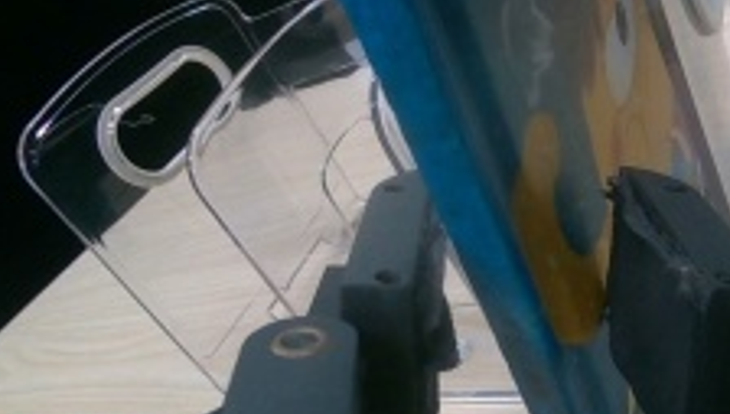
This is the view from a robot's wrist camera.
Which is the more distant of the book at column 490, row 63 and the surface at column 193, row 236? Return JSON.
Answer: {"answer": "surface at column 193, row 236"}
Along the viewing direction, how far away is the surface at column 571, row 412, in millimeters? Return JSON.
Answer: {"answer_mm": 77}
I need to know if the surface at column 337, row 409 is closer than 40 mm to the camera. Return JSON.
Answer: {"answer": false}
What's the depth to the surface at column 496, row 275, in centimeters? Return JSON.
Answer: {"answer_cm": 6.8}
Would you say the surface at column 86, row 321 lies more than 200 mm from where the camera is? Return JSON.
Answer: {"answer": true}
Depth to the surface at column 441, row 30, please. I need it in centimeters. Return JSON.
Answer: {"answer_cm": 5.9}
